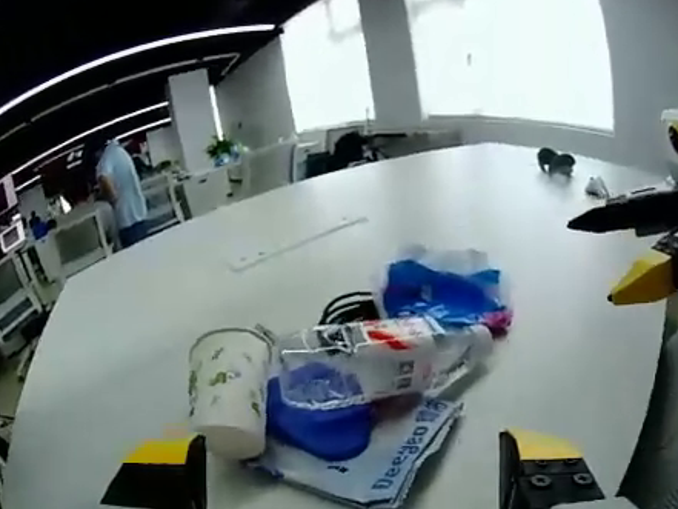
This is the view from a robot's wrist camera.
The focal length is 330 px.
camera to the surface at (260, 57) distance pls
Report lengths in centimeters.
458.2 cm.
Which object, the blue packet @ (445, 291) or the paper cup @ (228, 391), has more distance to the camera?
The blue packet.
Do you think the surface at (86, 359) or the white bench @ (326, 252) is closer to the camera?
The surface at (86, 359).
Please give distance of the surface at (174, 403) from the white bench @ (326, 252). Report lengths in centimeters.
34.2 cm.
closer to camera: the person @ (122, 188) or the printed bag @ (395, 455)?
The printed bag.
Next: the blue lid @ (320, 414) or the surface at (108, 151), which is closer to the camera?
The blue lid @ (320, 414).
